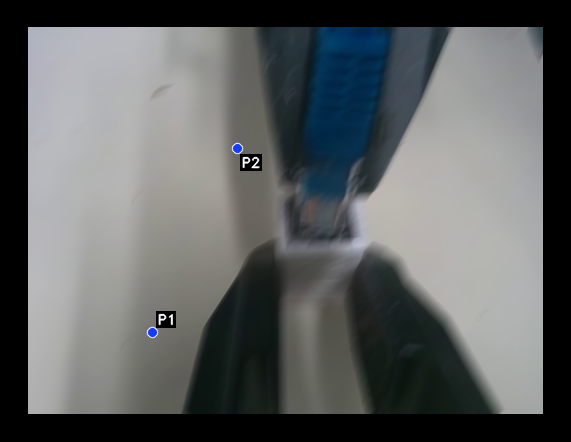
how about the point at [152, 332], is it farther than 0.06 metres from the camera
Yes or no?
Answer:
yes
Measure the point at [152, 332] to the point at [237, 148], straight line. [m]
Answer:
roughly 0.070 metres
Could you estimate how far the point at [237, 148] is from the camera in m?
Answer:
roughly 0.124 metres
